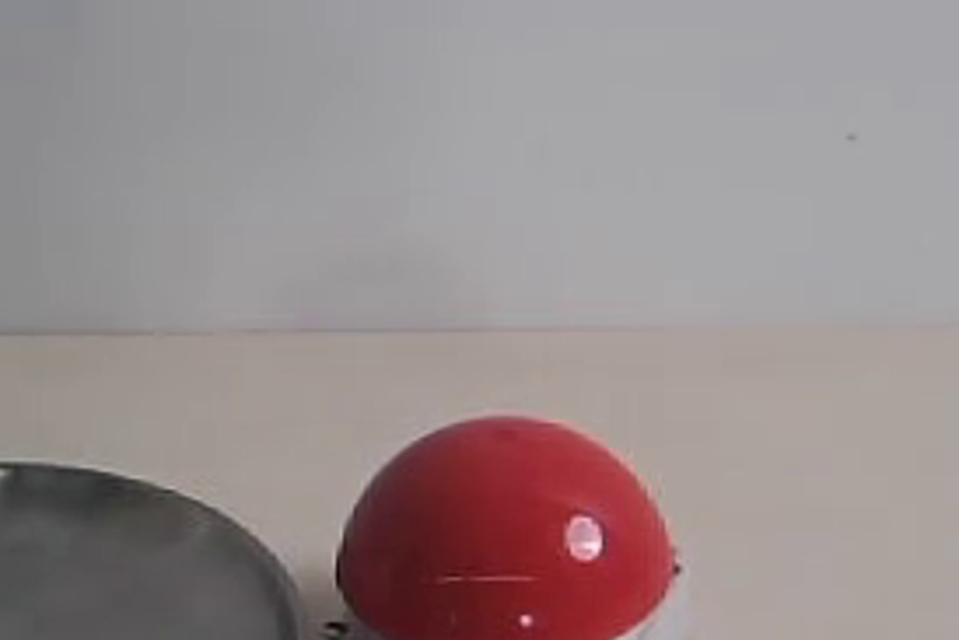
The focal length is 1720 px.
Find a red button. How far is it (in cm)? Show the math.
Position in the image: (502, 543)
Edges: (344, 540), (670, 540)
Size in pixels = 670 - 344 = 326 px
True size ≈ 8.9 cm
Depth = focal length * true size / size in pixels = 1720 * 8.9 / 326 = 47.0 cm
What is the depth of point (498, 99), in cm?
68.1
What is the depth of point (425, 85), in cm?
68.0
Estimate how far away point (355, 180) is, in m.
0.702
